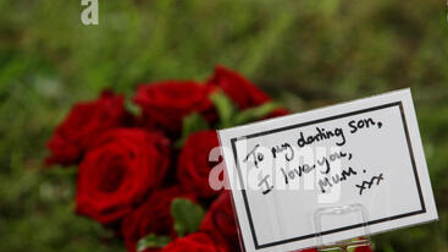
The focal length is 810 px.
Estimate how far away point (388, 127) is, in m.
0.415
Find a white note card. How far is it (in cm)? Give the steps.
Position in the image: (328, 173)
Edge pixels: (233, 195), (421, 153)
Span in the image = √((421 - 233)² + (195 - 153)²) = 193 px
Actual span ≈ 9.8 cm
Distance from the camera = focal length × actual span / span in the image = 810 × 9.8 / 193 = 41.1 cm
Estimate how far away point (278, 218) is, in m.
0.412
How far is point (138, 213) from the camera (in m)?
0.484
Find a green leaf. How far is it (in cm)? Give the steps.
Position in the image: (254, 113)
Edge pixels: (233, 121), (277, 104)
Span in the image = √((277 - 233)² + (121 - 104)²) = 47 px
Actual span ≈ 3.1 cm
Distance from the camera = focal length × actual span / span in the image = 810 × 3.1 / 47 = 53.4 cm
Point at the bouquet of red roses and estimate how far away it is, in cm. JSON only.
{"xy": [203, 231], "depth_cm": 44.3}
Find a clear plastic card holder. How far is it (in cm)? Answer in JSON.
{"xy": [344, 248], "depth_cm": 41.2}
